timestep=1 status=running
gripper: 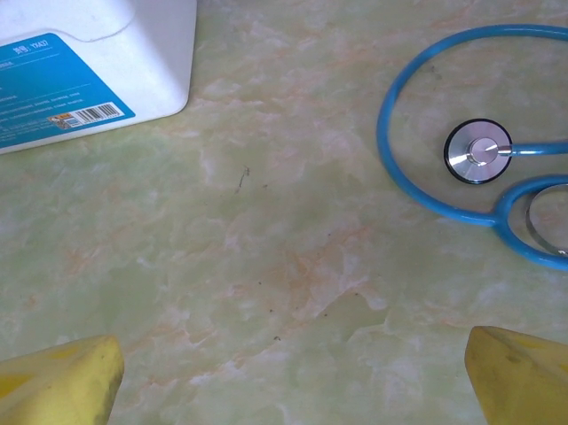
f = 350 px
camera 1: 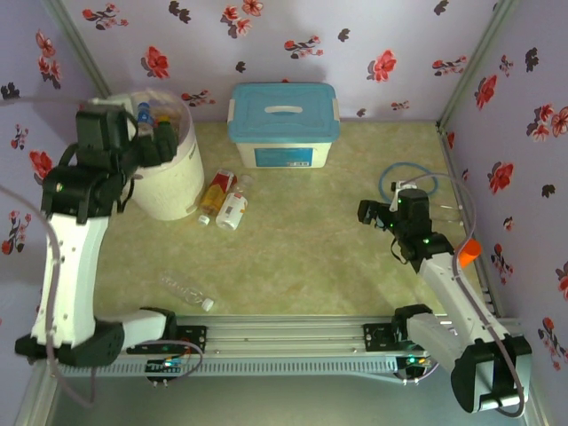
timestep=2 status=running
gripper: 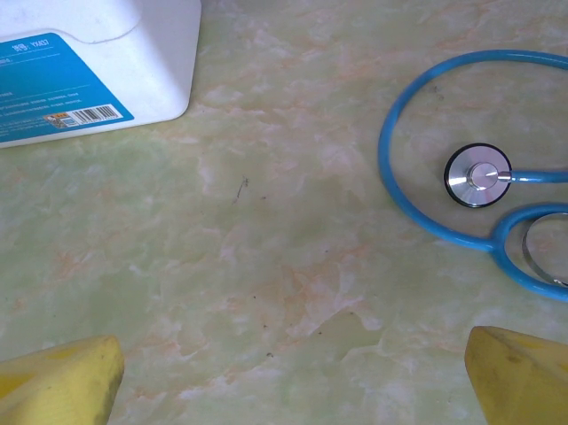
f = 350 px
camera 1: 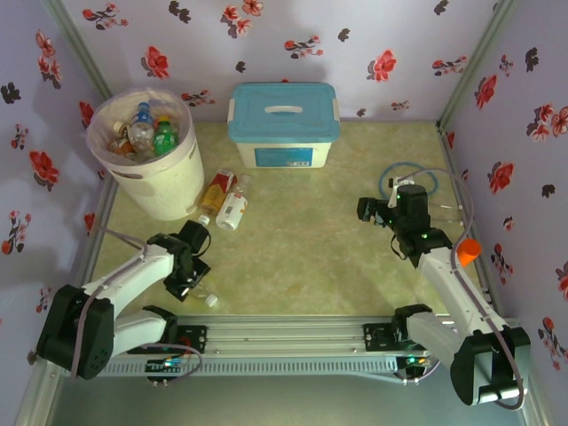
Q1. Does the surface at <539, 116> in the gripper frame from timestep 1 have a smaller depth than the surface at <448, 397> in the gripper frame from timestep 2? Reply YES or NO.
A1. NO

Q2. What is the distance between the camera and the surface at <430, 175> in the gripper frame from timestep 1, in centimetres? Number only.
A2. 26.0

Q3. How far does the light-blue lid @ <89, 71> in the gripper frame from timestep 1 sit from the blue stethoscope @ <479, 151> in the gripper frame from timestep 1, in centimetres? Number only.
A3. 30.9

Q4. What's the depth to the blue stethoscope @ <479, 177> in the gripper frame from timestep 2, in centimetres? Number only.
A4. 23.7

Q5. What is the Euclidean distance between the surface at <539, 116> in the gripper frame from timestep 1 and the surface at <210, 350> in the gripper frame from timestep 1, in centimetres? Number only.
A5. 29.9

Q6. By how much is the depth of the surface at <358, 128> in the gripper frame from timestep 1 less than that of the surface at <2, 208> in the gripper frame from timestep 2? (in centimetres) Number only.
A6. 4.8

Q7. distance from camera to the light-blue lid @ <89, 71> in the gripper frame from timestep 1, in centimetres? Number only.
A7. 28.3

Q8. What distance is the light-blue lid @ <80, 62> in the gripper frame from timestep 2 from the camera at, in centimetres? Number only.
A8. 26.8

